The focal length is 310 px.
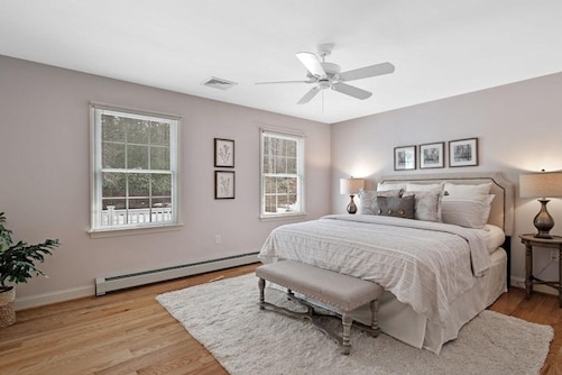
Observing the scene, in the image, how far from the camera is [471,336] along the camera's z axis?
2.31m

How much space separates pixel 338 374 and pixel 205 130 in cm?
358

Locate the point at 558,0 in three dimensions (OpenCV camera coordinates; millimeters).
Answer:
(1881, -1268, 1901)

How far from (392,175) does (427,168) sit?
622mm

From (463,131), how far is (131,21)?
397cm

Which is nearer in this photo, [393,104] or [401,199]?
[401,199]

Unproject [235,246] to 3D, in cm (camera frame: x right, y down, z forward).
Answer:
(-68, 91, 481)

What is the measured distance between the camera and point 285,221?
17.7 feet

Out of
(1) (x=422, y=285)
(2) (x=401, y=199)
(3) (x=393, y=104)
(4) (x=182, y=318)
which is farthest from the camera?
(3) (x=393, y=104)

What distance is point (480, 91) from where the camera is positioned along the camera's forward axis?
3.77 m

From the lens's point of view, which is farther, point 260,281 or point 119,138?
point 119,138

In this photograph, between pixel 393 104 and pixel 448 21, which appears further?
pixel 393 104

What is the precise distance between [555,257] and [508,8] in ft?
8.95

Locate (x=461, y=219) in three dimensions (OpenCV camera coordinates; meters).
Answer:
(2.08, 0.37, 3.31)

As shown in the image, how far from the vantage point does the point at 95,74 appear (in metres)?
3.72

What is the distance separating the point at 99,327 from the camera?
9.38 ft

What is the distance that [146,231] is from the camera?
4.04 m

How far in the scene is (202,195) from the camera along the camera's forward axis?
4506 millimetres

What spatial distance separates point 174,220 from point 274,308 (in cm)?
207

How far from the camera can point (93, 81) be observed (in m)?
3.72

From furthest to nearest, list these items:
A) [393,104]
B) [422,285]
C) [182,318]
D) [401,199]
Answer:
1. [393,104]
2. [401,199]
3. [182,318]
4. [422,285]

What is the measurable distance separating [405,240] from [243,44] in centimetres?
223

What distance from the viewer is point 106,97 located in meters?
3.79
